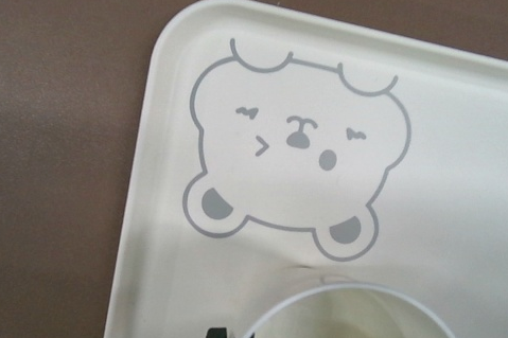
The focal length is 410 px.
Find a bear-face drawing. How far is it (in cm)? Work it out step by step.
Position in the image: (301, 146)
Endpoints: (199, 132), (387, 175)
Size in the image = sqrt((387 - 199)**2 + (175 - 132)**2) = 193 px
True size ~ 9.1 cm
Depth = focal length * true size / size in the image = 410 * 9.1 / 193 = 19.3 cm
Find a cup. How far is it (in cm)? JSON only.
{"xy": [322, 326], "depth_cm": 19.9}
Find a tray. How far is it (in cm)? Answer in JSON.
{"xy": [419, 167], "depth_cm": 19.6}
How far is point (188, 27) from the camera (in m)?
0.177
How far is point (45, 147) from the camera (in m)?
0.190
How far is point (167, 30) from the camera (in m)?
0.172
